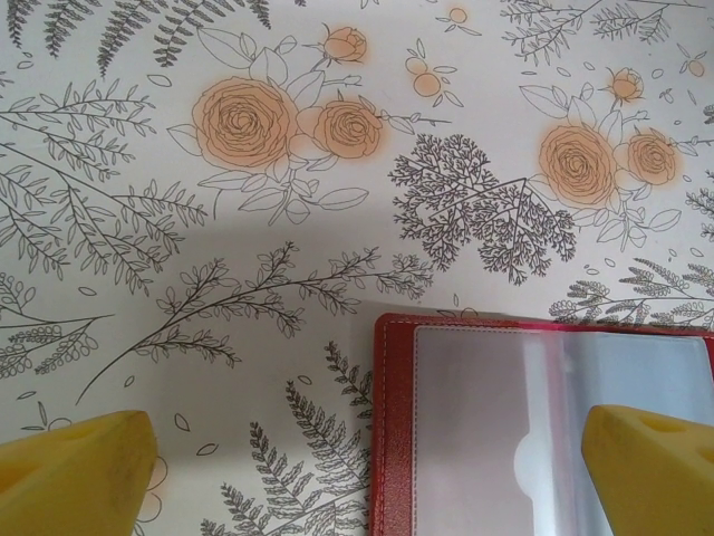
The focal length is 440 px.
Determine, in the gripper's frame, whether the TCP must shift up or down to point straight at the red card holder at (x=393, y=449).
Down.

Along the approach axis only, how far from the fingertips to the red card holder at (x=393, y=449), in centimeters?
Roughly 3.8 cm.

